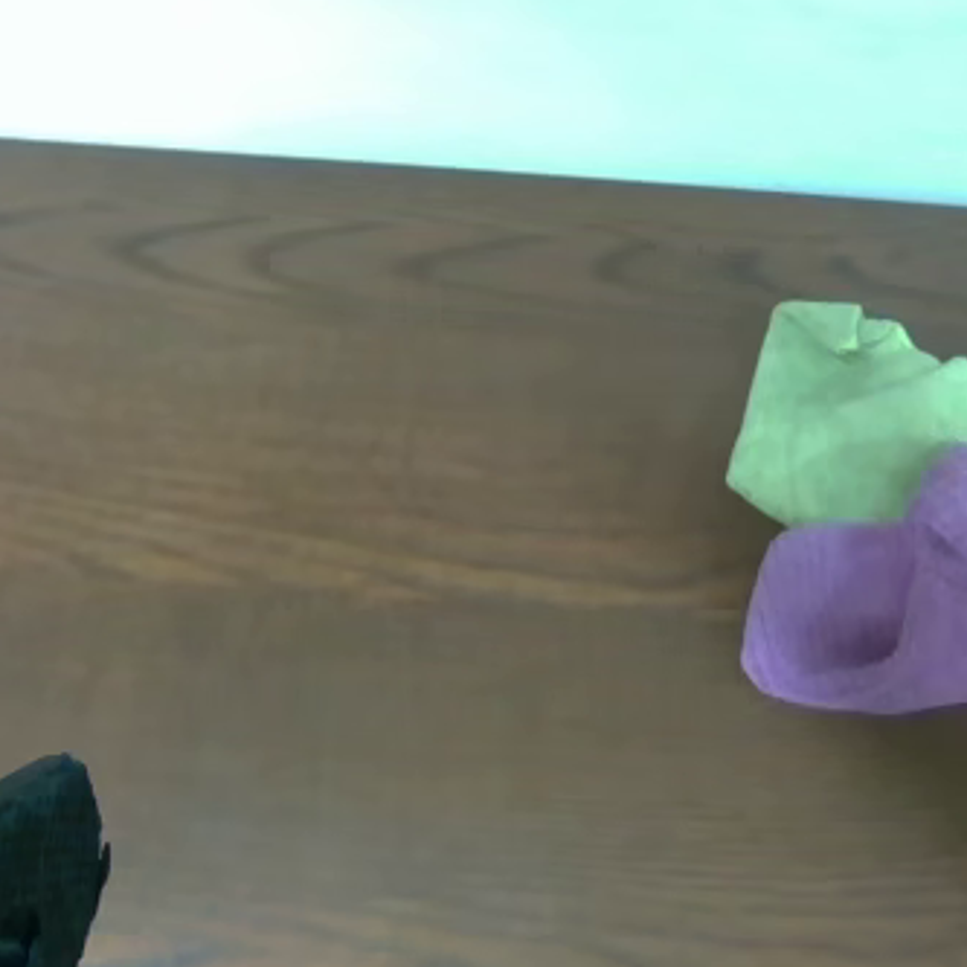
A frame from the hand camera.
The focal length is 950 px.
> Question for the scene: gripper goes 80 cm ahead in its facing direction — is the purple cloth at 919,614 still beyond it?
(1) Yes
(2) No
2
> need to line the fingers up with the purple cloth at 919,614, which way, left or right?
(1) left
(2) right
2
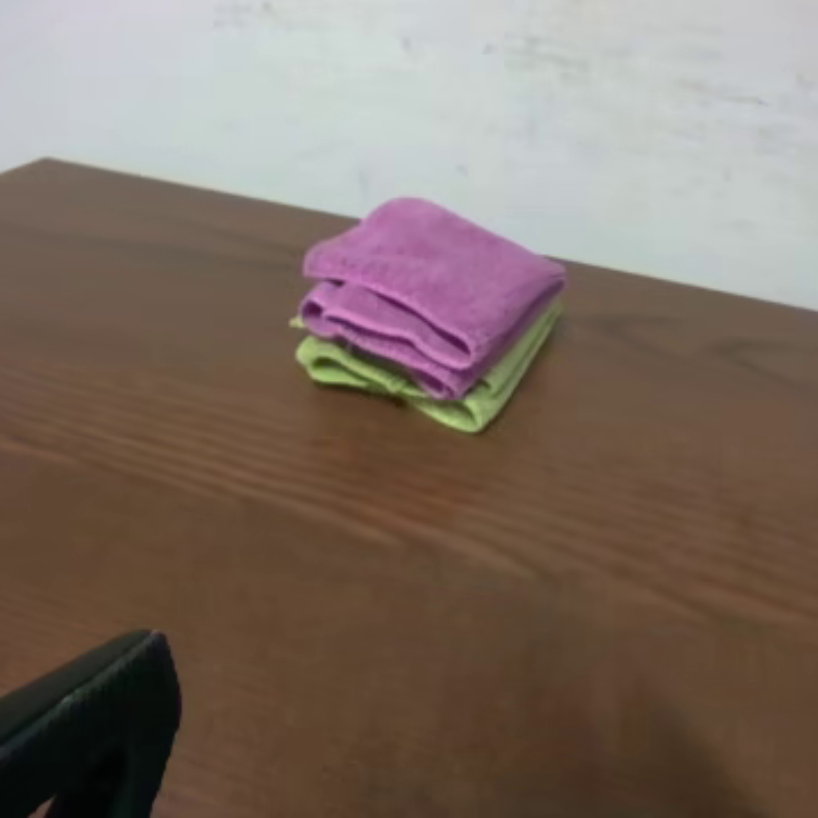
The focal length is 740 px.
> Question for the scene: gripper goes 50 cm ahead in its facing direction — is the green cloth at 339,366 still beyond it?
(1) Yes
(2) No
2
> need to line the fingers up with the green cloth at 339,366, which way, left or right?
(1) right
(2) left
2
